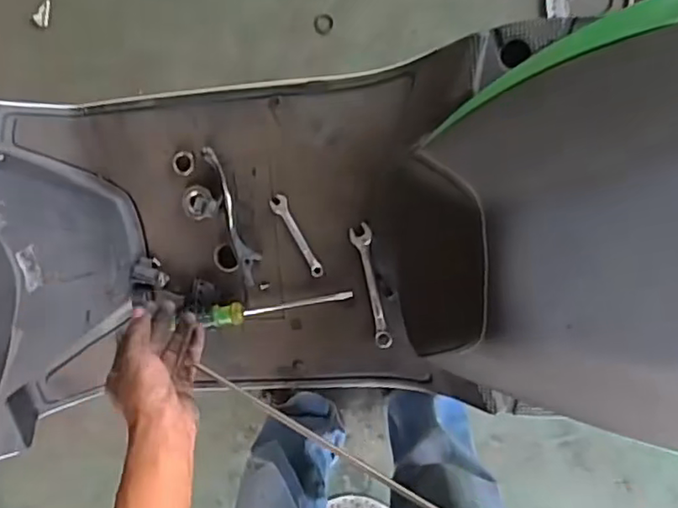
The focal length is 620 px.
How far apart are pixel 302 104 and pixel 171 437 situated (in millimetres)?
488

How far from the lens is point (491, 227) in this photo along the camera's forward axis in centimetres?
45.2

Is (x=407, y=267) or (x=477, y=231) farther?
(x=407, y=267)

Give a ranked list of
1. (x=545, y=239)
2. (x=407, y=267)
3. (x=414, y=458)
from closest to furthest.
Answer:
(x=545, y=239) → (x=407, y=267) → (x=414, y=458)

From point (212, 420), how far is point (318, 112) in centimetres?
76.1

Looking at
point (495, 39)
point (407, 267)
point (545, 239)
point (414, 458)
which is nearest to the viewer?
point (545, 239)

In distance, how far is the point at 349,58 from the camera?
124.0cm

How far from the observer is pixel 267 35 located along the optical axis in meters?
1.251

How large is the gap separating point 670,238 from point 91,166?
722mm

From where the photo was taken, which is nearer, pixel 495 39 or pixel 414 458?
pixel 495 39

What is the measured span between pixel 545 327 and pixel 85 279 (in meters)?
0.573

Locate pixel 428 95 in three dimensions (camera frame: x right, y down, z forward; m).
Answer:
(0.106, -0.195, 0.786)

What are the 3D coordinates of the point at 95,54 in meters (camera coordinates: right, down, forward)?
(-0.511, -0.416, 1.259)

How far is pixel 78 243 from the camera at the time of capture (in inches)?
29.93

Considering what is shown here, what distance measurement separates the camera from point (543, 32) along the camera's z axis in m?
0.762

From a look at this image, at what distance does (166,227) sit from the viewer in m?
0.861

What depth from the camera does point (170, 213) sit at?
856 mm

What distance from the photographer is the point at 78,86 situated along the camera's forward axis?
1.268 metres

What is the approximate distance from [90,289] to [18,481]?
2.707 feet

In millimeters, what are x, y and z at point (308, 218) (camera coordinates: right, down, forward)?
(-44, -47, 831)

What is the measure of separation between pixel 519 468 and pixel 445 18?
904 mm

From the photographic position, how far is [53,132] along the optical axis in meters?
0.845

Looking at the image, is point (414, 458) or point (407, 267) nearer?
point (407, 267)
